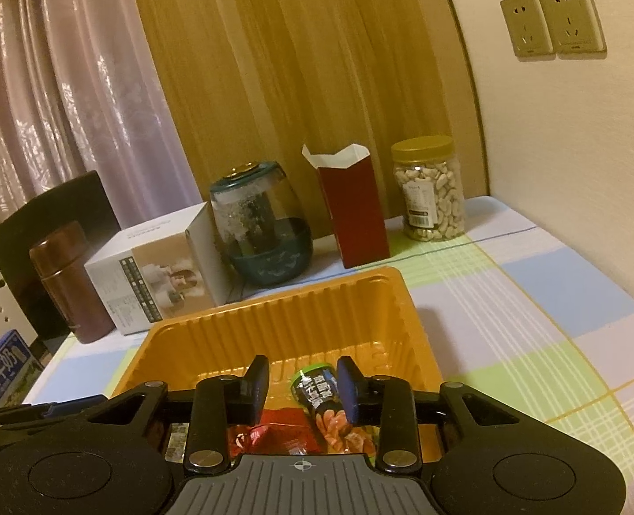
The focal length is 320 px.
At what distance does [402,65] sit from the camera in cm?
46.3

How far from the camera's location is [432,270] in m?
0.399

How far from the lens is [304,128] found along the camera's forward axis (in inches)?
19.75

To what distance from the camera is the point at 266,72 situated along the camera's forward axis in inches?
18.07

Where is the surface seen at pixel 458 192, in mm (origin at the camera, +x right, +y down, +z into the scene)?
(202, -95, 436)

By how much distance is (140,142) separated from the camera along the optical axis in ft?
4.088

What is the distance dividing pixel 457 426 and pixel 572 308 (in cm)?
30.5

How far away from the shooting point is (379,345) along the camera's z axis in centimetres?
30.8

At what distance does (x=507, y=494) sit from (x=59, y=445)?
3.46 inches

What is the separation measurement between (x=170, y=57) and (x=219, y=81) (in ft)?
0.334

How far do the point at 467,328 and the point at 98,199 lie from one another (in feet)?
3.180

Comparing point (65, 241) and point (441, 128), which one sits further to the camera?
point (441, 128)

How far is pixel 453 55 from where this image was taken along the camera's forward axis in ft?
1.489

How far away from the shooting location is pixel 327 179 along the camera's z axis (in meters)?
0.404

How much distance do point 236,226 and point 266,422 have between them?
0.284 meters

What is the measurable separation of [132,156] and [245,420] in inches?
58.84

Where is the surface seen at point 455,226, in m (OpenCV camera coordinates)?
(0.202, -0.047, 0.450)

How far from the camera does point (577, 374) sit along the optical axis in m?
0.200

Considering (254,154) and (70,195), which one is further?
(70,195)

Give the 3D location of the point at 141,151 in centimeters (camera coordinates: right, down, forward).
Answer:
(-76.2, -48.1, 126.0)

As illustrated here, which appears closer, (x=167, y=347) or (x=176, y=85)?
(x=167, y=347)

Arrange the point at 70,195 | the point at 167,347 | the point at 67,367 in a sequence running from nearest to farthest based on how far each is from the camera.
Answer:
the point at 167,347
the point at 67,367
the point at 70,195

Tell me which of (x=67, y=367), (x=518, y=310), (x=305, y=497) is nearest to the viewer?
(x=305, y=497)
